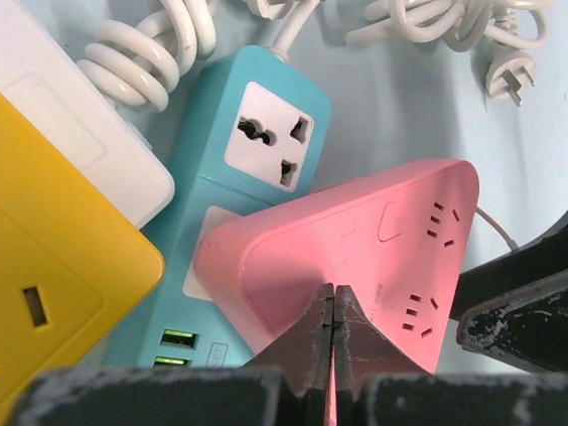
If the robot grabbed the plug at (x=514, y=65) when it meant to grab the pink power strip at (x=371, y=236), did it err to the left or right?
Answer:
right
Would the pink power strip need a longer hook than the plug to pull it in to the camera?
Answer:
no
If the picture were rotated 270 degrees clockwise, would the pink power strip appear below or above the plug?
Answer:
below
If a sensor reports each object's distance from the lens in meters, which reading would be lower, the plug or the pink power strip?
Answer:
the pink power strip
